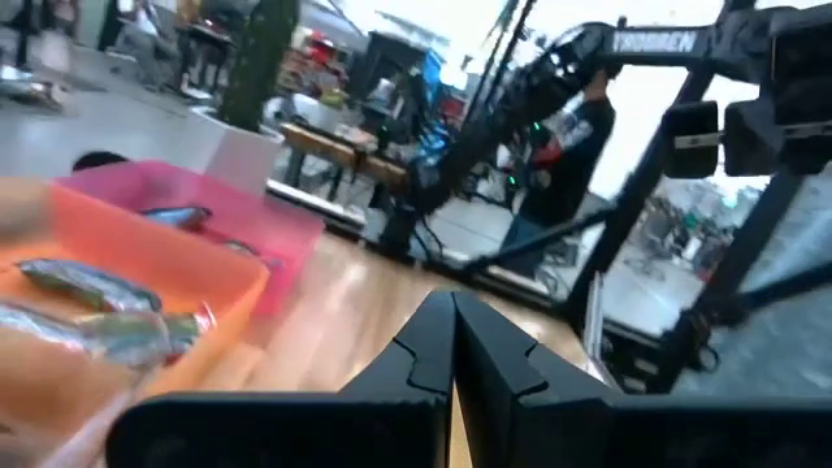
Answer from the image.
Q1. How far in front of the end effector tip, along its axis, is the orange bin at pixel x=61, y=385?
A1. In the gripper's forward direction, the gap from the tips to the orange bin at pixel x=61, y=385 measures 10.9 cm.

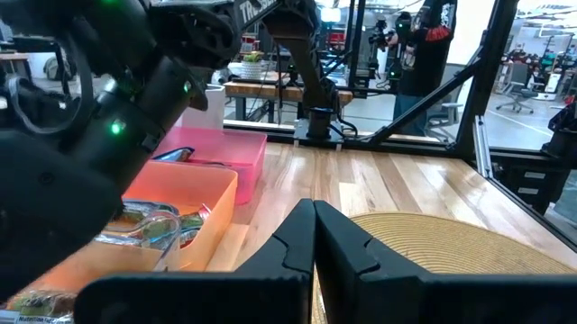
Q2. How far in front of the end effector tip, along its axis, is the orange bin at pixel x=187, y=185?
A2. In the gripper's forward direction, the gap from the tips to the orange bin at pixel x=187, y=185 measures 30.4 cm.

